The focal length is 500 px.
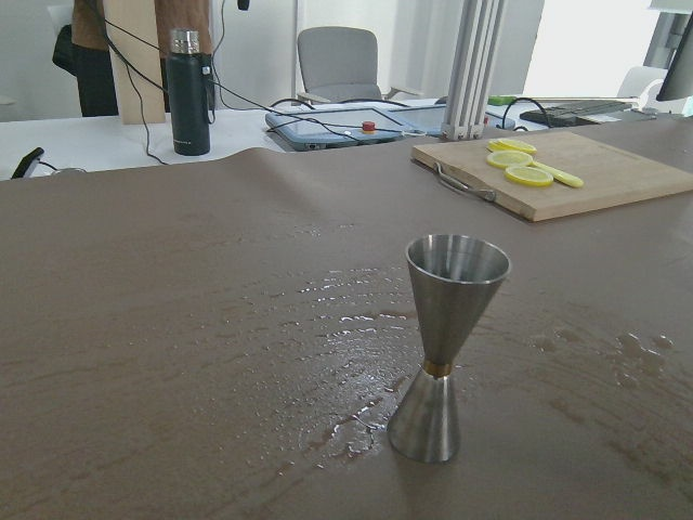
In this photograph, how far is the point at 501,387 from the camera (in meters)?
0.33

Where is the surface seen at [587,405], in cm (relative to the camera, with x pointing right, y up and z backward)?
(15.0, -8.9, -31.5)

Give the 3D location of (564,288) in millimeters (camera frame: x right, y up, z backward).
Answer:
(189, -22, -438)

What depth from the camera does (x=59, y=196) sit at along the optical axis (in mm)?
535

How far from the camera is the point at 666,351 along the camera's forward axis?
36.9cm

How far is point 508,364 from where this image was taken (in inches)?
13.61

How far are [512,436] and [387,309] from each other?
0.450 feet

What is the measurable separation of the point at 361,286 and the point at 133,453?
21.4cm

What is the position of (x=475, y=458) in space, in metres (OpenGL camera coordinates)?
(0.070, -0.107, -0.275)

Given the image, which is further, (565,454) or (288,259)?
(288,259)

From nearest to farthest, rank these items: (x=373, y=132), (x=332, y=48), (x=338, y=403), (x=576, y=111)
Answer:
(x=338, y=403)
(x=373, y=132)
(x=576, y=111)
(x=332, y=48)

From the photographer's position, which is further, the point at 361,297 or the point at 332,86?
the point at 332,86

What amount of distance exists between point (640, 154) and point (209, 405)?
81.6cm

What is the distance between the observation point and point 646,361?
35.8 centimetres

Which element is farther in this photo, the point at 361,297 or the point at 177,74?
the point at 177,74

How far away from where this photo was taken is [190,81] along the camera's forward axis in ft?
3.04

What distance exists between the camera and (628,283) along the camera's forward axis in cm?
45.3

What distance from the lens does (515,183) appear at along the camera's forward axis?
1.992 ft

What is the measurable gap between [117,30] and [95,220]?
75.6 centimetres

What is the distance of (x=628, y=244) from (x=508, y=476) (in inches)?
13.96

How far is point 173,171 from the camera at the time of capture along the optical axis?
0.62 metres

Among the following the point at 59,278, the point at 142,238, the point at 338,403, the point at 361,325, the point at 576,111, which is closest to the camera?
the point at 338,403

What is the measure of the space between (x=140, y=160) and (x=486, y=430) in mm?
860
